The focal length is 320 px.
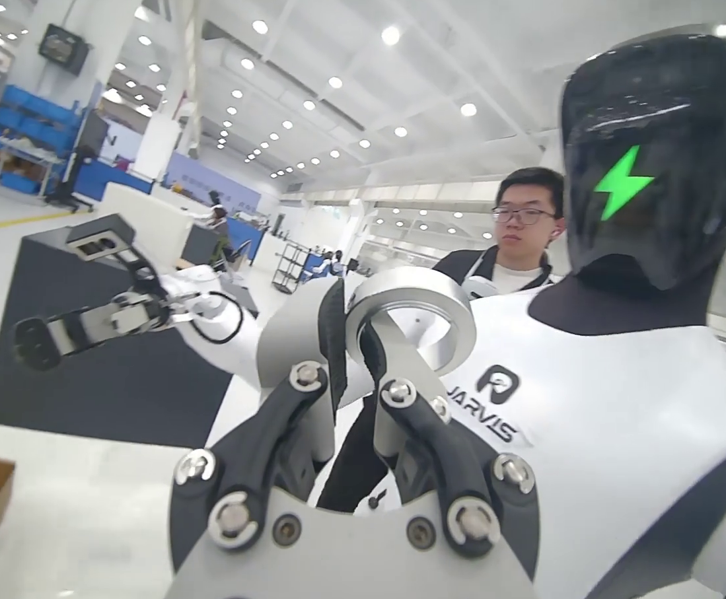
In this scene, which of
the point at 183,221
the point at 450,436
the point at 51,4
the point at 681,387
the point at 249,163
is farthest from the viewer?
the point at 249,163

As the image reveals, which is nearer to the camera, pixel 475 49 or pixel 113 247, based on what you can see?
pixel 113 247

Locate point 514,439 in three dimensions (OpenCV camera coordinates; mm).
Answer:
(113, 104, 230)

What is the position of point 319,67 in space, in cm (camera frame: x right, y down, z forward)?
(-75.8, -404.9, 544.5)

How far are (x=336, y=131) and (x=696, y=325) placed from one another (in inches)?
311.94

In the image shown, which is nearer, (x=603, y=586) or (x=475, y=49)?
(x=603, y=586)

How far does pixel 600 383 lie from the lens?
0.242 metres

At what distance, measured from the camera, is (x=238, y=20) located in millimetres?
5092

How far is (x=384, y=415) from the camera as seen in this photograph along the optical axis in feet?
0.283

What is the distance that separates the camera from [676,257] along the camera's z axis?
27.0 cm

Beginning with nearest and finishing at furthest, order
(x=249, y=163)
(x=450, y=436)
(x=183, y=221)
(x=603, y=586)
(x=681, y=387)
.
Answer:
(x=450, y=436) < (x=603, y=586) < (x=681, y=387) < (x=183, y=221) < (x=249, y=163)

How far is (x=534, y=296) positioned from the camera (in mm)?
338

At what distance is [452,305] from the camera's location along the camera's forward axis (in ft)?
0.404

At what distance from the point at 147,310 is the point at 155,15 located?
7586 mm

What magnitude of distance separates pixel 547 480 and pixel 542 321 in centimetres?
14.1

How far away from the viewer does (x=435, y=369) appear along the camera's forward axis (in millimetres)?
147

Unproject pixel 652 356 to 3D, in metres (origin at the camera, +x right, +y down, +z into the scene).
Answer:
(0.234, 0.046, 0.248)

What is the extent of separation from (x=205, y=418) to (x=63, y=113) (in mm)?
5860

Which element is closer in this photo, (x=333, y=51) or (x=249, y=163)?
(x=333, y=51)

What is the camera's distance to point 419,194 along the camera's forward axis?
732.0cm

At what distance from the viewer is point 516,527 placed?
63 millimetres

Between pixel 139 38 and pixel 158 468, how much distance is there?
8374 millimetres

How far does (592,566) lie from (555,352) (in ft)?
0.501
